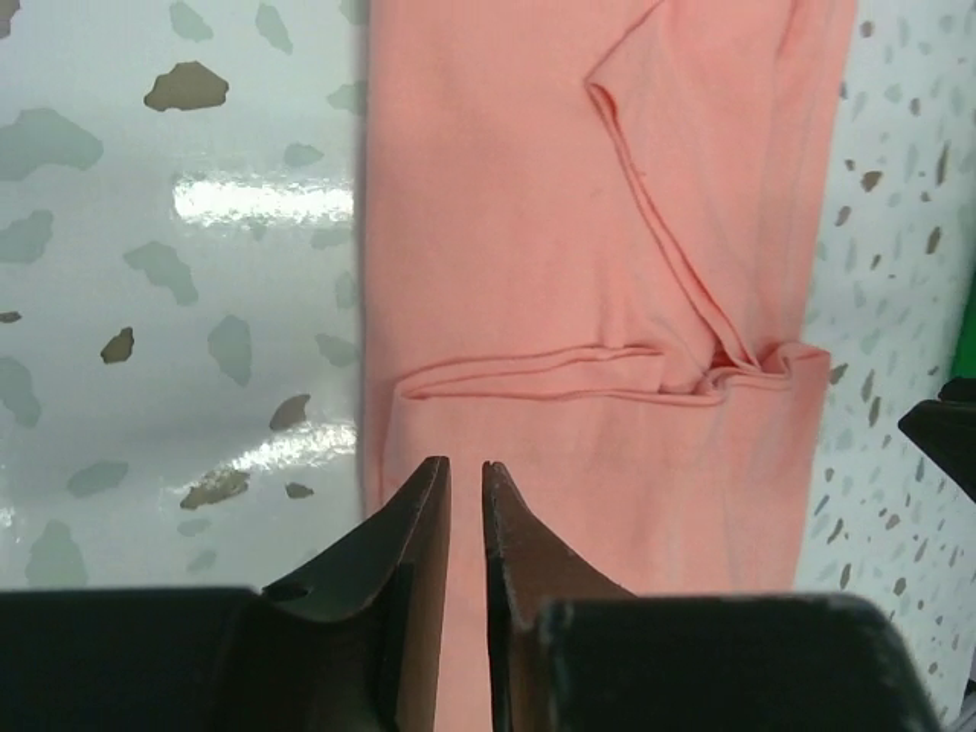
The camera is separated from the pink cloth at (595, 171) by 20.6 cm.
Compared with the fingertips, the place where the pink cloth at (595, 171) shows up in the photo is higher.
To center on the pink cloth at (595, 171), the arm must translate right.
